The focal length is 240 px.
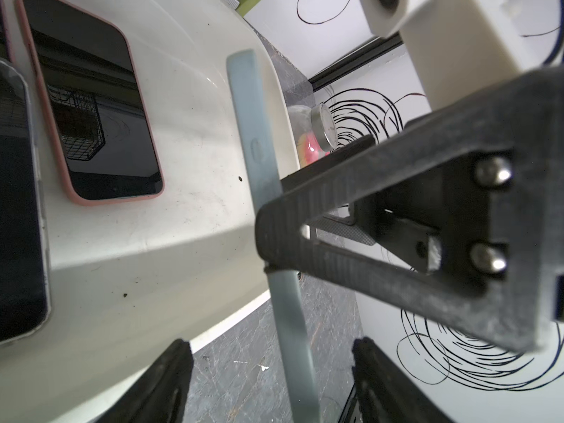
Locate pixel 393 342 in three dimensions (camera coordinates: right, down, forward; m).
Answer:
(0.299, 0.332, 0.650)

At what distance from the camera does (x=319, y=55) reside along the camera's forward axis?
0.625 meters

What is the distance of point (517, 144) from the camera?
0.055m

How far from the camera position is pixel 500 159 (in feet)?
0.189

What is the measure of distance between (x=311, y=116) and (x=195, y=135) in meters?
0.182

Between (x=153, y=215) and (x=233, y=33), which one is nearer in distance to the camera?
(x=153, y=215)

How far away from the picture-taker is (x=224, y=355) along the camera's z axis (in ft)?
0.826

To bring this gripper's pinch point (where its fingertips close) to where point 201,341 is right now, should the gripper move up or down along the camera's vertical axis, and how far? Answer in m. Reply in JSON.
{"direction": "down", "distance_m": 0.024}

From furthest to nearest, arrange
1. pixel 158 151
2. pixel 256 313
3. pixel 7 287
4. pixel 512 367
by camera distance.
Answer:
1. pixel 512 367
2. pixel 256 313
3. pixel 158 151
4. pixel 7 287

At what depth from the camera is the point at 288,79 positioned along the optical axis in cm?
54.0

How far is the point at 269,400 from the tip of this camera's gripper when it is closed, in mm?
264

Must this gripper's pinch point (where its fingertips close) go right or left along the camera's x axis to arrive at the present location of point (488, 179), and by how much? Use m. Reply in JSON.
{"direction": "right", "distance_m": 0.055}

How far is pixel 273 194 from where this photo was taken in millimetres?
78

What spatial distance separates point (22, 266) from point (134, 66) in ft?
0.587

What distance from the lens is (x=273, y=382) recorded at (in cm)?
30.7

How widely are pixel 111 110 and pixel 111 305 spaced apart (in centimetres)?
14.6

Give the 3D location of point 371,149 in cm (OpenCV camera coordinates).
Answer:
(2.4, -1.6, 6.5)

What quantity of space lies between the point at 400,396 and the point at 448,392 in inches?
29.64

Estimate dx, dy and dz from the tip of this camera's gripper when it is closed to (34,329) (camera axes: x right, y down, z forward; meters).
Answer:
(-0.135, 0.011, 0.031)

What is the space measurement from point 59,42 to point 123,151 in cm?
8.0

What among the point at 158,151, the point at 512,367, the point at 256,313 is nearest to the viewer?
the point at 158,151

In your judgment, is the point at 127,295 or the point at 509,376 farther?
the point at 509,376

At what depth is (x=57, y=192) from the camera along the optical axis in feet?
0.506

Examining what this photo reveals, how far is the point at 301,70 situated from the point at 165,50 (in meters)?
0.495

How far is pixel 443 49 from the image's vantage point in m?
0.102

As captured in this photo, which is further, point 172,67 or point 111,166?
point 172,67

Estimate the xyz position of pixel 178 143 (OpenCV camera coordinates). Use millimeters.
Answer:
(-111, -68, 248)
